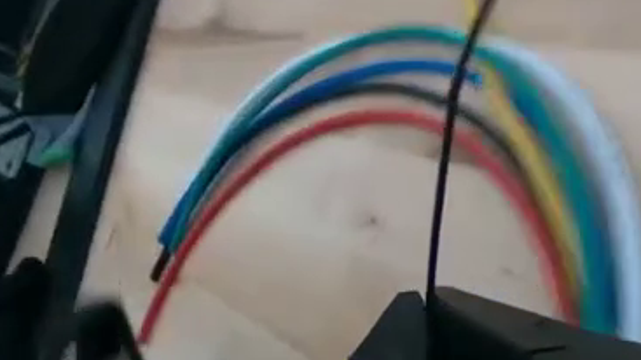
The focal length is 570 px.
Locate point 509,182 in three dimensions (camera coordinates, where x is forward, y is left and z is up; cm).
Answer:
(17.9, -6.1, -0.1)

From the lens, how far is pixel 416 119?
0.715 ft

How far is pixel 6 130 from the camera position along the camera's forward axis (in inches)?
21.51

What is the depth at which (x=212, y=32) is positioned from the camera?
1.214ft

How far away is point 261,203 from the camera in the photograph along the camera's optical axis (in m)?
0.27

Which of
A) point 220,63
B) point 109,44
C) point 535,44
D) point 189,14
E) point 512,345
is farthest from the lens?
point 109,44

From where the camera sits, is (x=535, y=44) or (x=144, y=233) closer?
(x=535, y=44)

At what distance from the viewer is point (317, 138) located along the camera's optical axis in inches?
10.22

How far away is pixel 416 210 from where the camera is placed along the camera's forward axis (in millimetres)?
204

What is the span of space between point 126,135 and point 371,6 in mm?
226

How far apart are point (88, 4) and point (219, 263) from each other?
1.044ft

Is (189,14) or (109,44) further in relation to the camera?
(109,44)

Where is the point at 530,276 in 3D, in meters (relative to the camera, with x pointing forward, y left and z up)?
(0.164, -0.063, -0.029)

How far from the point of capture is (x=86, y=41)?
486 millimetres

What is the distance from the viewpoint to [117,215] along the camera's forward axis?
0.39 m

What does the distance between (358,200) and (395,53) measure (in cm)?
6.4

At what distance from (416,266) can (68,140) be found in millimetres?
375

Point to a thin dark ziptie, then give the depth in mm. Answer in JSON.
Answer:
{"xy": [446, 154], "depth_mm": 202}
